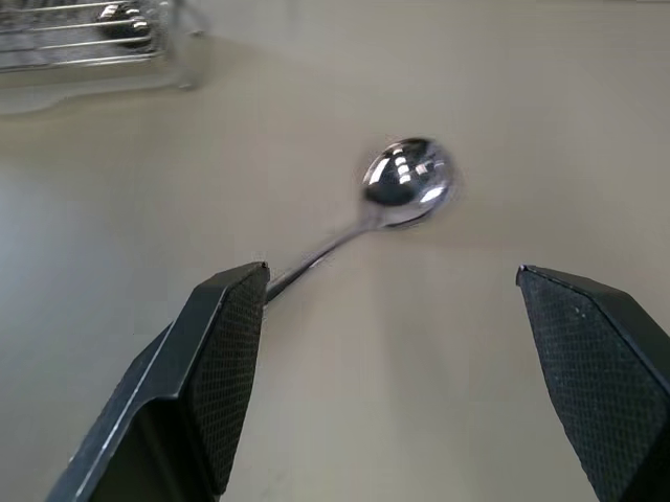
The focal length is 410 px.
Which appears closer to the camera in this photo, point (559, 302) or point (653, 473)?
point (653, 473)

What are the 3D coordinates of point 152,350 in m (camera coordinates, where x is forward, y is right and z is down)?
(0.063, -0.027, 0.015)

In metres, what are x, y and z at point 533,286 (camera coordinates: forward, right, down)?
(0.094, 0.047, 0.008)

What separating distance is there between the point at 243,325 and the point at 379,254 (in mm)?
128

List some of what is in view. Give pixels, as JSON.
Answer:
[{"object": "metal spoon", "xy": [404, 177]}]

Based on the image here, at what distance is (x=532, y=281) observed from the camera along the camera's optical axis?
0.312 feet

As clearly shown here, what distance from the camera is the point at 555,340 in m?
0.084

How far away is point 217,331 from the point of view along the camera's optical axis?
6.8 centimetres

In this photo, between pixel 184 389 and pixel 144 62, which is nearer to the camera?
pixel 184 389

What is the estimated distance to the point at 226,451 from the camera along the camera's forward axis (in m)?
0.070

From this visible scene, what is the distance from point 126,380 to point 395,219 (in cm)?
16.7

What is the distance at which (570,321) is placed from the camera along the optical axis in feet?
0.258

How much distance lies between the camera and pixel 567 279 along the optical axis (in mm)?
84

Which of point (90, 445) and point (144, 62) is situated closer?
point (90, 445)

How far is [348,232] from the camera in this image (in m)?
0.211

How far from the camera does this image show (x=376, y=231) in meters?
0.209

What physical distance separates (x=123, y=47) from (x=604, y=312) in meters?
0.276

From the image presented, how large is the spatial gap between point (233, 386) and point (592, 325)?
64 millimetres
